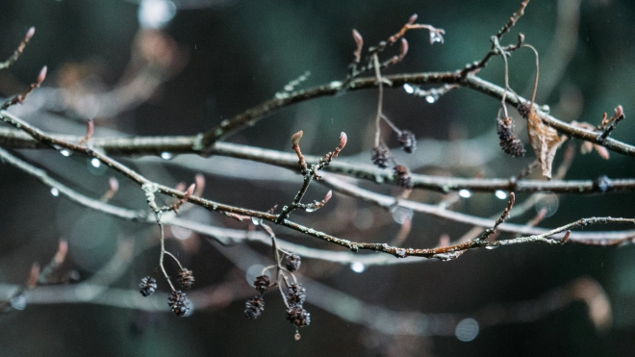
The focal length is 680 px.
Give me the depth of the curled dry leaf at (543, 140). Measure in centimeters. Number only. 26.2
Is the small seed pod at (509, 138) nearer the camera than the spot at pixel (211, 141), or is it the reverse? small seed pod at (509, 138)
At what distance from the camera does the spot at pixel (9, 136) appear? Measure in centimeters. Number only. 32.5
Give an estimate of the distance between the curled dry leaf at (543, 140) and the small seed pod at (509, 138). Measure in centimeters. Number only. 1.3
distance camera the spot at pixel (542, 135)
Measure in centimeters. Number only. 26.2
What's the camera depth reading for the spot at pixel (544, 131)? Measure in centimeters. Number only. 26.4
